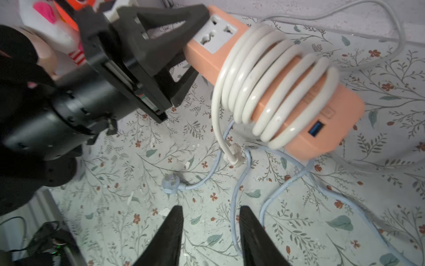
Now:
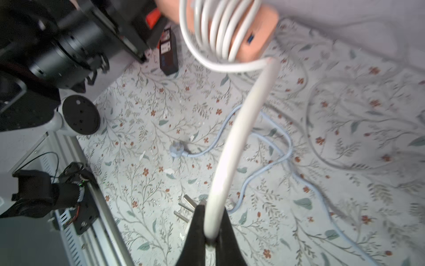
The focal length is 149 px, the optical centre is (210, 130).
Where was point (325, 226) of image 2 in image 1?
[377, 250]
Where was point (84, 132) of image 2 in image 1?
[55, 183]
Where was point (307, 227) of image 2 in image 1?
[354, 257]
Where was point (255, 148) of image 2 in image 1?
[265, 164]
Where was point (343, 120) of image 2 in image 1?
hidden
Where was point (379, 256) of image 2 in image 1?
out of view
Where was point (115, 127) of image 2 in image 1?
[95, 168]
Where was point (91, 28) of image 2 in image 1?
moved
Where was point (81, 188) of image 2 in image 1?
[55, 257]
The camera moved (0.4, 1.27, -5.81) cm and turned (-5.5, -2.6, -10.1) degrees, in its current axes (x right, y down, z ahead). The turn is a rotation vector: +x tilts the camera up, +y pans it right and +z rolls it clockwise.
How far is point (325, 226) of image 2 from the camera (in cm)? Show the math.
Match in image 1: (377, 250)
Lens distortion: small, but non-square pixels can throw off triangulation
Depth ≈ 27.4 cm
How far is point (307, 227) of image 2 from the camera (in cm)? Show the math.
Match in image 1: (354, 257)
Lens distortion: small, but non-square pixels can throw off triangulation
Depth ≈ 28.0 cm
